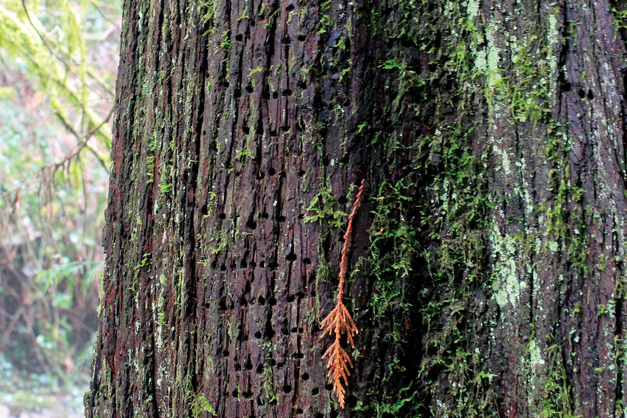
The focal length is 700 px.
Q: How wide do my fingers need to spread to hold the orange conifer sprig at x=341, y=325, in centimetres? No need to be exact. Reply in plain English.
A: Edge to edge, the orange conifer sprig at x=341, y=325 spans 3 centimetres.
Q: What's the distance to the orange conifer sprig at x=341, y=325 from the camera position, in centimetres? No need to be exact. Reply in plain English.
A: In camera coordinates, the orange conifer sprig at x=341, y=325 has a depth of 60 centimetres.
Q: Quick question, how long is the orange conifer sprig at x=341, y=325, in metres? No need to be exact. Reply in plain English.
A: Taking its longest dimension, the orange conifer sprig at x=341, y=325 measures about 0.20 metres.
